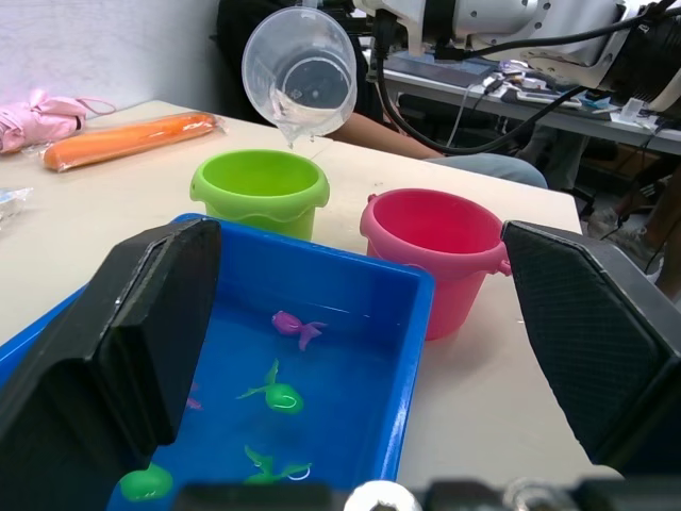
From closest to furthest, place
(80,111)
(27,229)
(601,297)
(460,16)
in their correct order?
(601,297) → (460,16) → (27,229) → (80,111)

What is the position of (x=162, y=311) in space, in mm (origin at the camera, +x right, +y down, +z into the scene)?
(-27, 9, 63)

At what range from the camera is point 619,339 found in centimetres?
6.1

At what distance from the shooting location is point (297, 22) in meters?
0.366

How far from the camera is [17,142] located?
585 mm

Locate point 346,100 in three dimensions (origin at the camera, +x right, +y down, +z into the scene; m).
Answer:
(0.009, -0.143, 0.391)

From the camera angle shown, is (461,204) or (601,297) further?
(461,204)

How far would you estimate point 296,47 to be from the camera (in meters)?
0.379

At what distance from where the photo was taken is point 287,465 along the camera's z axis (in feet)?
0.747

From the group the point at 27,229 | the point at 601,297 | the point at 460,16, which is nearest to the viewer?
the point at 601,297

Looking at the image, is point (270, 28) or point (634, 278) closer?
point (634, 278)

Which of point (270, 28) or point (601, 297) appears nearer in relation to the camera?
point (601, 297)

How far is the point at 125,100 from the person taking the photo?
761 millimetres

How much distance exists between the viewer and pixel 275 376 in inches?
10.98

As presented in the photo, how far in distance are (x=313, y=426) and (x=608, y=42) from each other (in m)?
0.330

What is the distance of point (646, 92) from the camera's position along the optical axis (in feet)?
0.975

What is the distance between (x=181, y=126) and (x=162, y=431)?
0.719 m

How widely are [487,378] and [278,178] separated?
0.258 m

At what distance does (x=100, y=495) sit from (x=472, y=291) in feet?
0.969

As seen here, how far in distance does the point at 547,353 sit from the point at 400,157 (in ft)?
2.250

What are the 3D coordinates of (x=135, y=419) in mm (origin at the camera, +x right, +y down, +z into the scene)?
(-31, 26, 64)

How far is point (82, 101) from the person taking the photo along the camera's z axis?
2.246 ft

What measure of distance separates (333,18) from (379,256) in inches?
8.33
